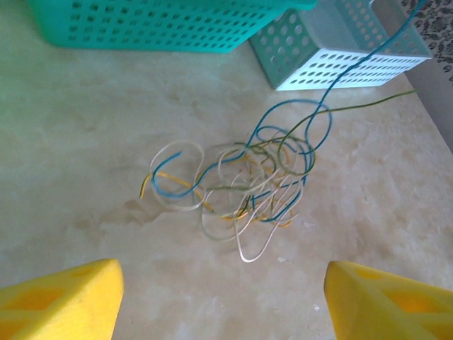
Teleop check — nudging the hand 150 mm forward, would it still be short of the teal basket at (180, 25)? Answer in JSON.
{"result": true}
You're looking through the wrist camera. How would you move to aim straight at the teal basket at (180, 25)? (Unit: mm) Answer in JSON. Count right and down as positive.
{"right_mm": -39, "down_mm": -81}
